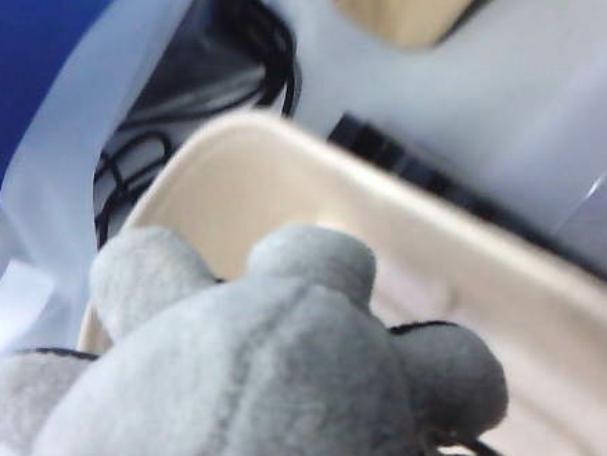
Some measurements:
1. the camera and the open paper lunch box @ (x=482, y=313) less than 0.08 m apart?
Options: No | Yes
No
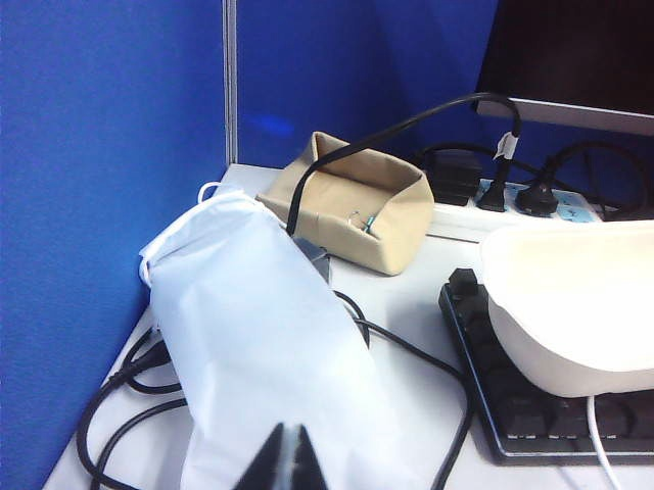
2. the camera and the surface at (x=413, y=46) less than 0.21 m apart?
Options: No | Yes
No
